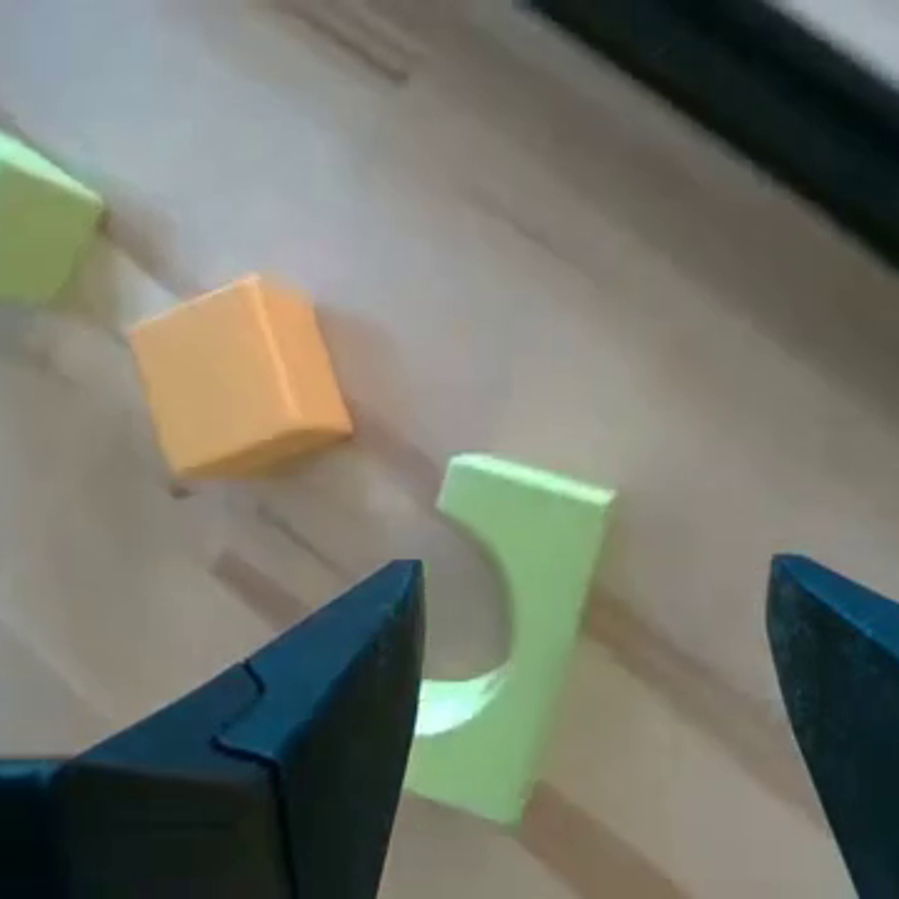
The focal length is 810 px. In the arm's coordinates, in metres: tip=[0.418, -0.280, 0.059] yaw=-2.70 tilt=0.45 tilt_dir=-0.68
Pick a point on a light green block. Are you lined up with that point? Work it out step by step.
Light green block: pixel (530, 510)
Where the gripper would land: (636, 552)
Error right in the image ~ -0.016 m
Error up in the image ~ 0.010 m
Image right, in the arm's axes = (cos(yaw), sin(yaw)) = (cos(-2.70), sin(-2.70)) = (-0.904, -0.427)
Image up, in the arm's axes = (-sin(yaw), cos(yaw)) = (0.427, -0.904)
Move = error right * image right + error up * image up = -0.016 * (-0.904, -0.427) + 0.010 * (0.427, -0.904) = (0.019, -0.002) m
Target = tip + move = (0.418, -0.280) + (0.019, -0.002) = (0.437, -0.282) m
Distance to move = sqrt(0.019**2 + (-0.002)**2) = 0.019 m
Lined up (within 0.02 m)? 0.019 < 0.02, so yes
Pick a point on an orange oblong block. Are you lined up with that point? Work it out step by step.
Orange oblong block: pixel (230, 353)
Where the gripper would land: (636, 552)
Error right in the image ~ -0.072 m
Error up in the image ~ 0.039 m
Image right, in the arm's axes = (cos(yaw), sin(yaw)) = (cos(-2.70), sin(-2.70)) = (-0.904, -0.427)
Image up, in the arm's axes = (-sin(yaw), cos(yaw)) = (0.427, -0.904)
Move = error right * image right + error up * image up = -0.072 * (-0.904, -0.427) + 0.039 * (0.427, -0.904) = (0.082, -0.005) m
Target = tip + move = (0.418, -0.280) + (0.082, -0.005) = (0.500, -0.285) m
Distance to move = sqrt(0.082**2 + (-0.005)**2) = 0.082 m
Lined up (within 0.02 m)? 0.082 >= 0.02, so no
